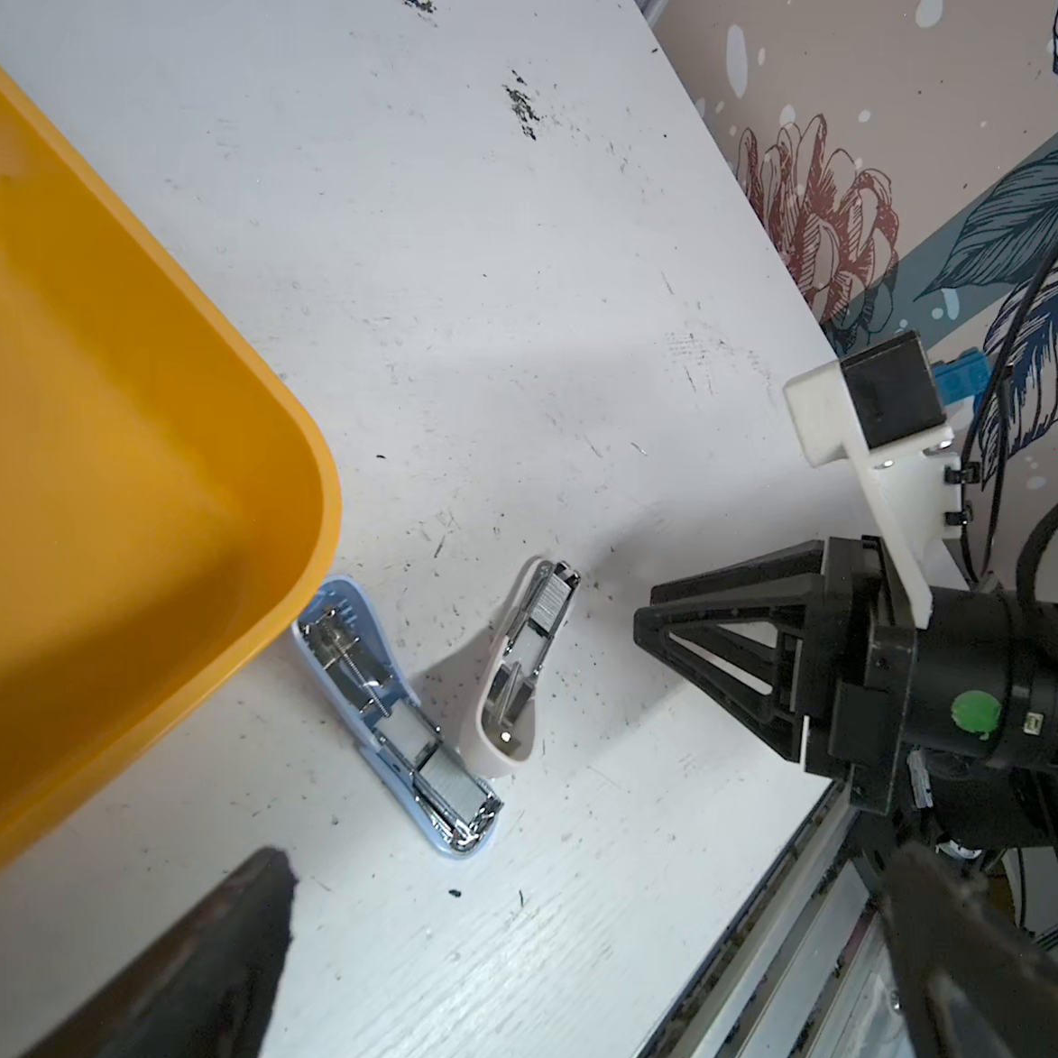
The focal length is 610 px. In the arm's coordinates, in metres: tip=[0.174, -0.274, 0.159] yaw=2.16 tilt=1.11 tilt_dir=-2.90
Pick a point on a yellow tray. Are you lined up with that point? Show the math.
Yellow tray: pixel (32, 498)
Spot straight below the gripper: (318, 901)
Gap right in the image ~ -0.111 m
Gap up in the image ~ 0.103 m
Image right, in the arm's axes = (cos(yaw), sin(yaw)) = (cos(2.16), sin(2.16)) = (-0.556, 0.831)
Image up, in the arm's axes = (-sin(yaw), cos(yaw)) = (-0.831, -0.556)
Move = gap right * image right + gap up * image up = -0.111 * (-0.556, 0.831) + 0.103 * (-0.831, -0.556) = (-0.024, -0.150) m
New position = tip + move = (0.174, -0.274) + (-0.024, -0.150) = (0.150, -0.424) m
Distance to move = sqrt((-0.024)**2 + (-0.150)**2) = 0.152 m
Lined up (within 0.02 m)? 0.152 >= 0.02, so no
